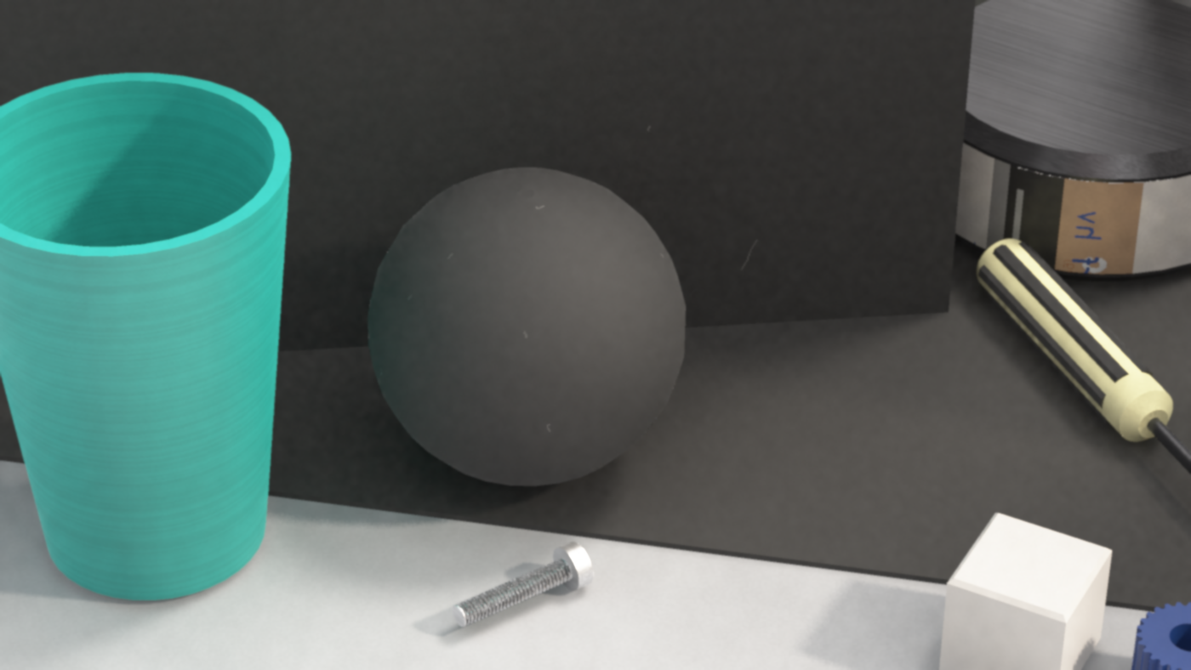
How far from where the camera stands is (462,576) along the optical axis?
65.8cm

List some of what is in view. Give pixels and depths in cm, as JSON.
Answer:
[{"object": "ball", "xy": [527, 326], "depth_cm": 63.7}, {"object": "bolt", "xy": [536, 581], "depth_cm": 64.7}]

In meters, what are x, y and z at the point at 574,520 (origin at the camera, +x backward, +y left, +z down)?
(-0.671, 0.004, 0.039)

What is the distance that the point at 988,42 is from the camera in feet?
2.502

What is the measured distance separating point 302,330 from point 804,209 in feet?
0.379

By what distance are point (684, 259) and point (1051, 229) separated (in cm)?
8.6

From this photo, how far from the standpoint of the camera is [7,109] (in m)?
0.629

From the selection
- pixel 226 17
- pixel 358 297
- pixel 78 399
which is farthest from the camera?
pixel 358 297

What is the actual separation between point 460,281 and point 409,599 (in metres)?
0.067

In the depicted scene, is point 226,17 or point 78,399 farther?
point 226,17

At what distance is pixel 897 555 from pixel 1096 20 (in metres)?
0.174

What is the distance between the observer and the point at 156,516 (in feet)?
2.079

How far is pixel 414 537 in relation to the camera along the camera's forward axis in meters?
0.668

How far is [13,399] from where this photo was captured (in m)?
0.629

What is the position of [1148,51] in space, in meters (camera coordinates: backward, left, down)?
(-0.760, -0.132, -0.067)

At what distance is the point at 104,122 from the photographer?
0.642 m

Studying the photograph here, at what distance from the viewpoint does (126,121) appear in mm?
642

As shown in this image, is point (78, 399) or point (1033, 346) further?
point (1033, 346)
